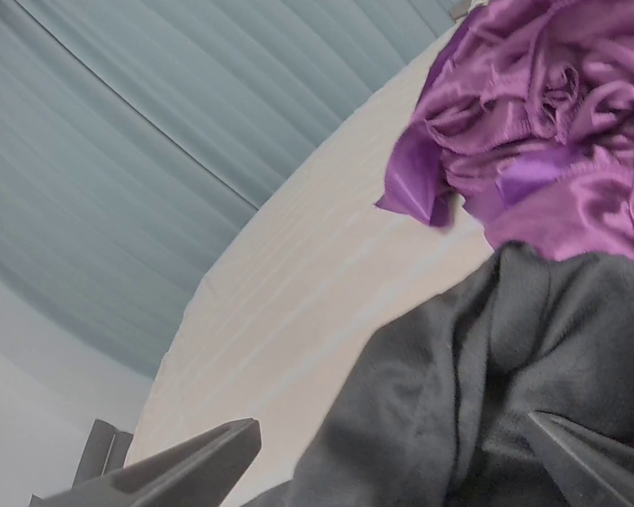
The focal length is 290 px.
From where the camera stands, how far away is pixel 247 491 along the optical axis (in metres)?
0.182

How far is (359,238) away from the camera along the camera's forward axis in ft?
0.951

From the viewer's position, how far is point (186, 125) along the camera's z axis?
4.225ft

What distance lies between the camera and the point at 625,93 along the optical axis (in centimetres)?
6.4

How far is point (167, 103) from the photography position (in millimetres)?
1237

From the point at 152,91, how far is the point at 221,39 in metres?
0.382

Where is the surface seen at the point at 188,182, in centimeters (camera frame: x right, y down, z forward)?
(-63.9, -34.7, 141.6)

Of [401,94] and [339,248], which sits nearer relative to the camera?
[339,248]

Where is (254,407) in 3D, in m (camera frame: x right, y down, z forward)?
(-0.061, 0.138, 0.249)

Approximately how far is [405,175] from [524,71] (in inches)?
3.63

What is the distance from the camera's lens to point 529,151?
0.113 metres

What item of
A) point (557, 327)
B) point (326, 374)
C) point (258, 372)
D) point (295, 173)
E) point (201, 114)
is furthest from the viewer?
point (201, 114)

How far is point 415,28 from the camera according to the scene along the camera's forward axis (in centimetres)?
111.0

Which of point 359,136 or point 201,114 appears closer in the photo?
point 359,136

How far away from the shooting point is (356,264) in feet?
0.850

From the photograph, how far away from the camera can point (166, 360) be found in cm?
86.6

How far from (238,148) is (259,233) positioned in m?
0.748

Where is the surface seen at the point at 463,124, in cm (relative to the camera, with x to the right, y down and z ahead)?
(8.8, -8.3, 16.0)

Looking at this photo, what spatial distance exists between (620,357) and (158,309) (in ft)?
6.798

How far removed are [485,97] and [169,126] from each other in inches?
58.31

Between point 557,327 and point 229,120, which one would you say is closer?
point 557,327

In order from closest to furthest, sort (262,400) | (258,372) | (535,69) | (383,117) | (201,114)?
(535,69)
(262,400)
(258,372)
(383,117)
(201,114)

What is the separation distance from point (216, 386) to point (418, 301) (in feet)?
1.010
